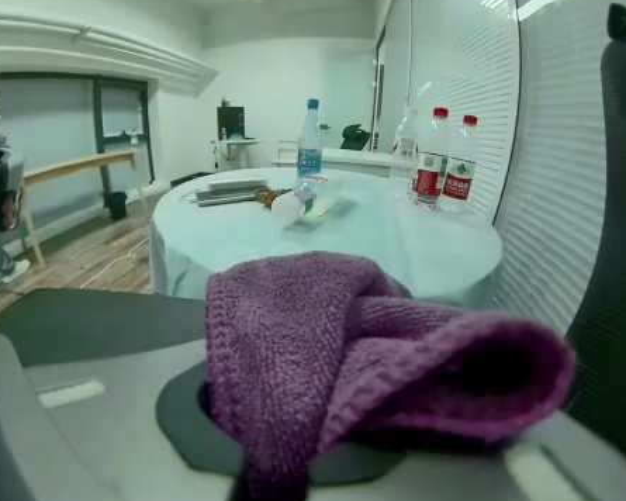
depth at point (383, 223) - 0.37 m
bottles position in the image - (438, 170)
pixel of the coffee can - not in view
